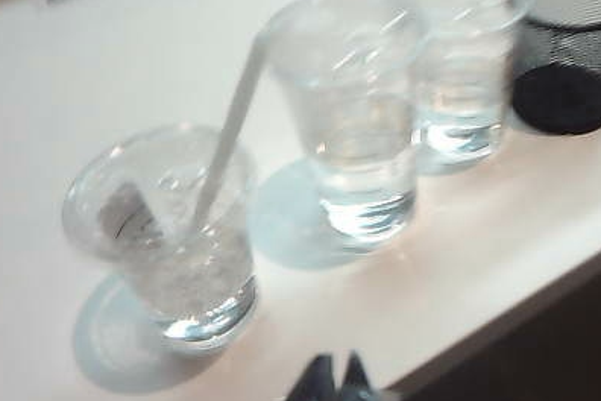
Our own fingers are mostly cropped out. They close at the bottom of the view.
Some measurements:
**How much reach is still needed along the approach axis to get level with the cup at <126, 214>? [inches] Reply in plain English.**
The approach-axis offset between the TCP and the cup at <126, 214> is 8.8in.

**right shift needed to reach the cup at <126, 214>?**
no

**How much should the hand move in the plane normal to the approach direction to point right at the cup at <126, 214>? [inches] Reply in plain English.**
To line the gripper up with the cup at <126, 214> in its own frame, it should move 5.5in left and 5.8in down.

